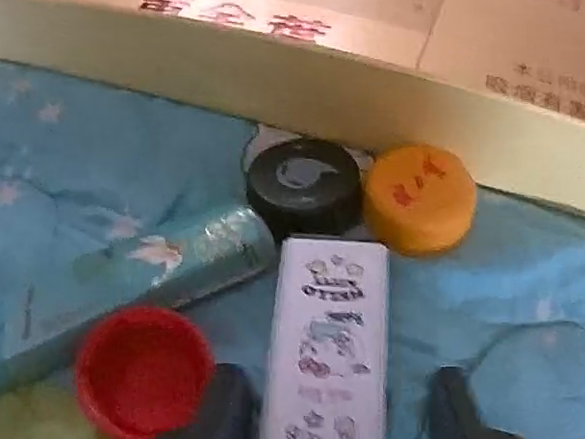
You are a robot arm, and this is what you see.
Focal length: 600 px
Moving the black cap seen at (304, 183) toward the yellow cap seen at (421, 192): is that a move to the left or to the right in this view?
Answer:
right
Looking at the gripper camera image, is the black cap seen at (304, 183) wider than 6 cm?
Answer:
no
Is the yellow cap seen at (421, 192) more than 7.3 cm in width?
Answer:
no
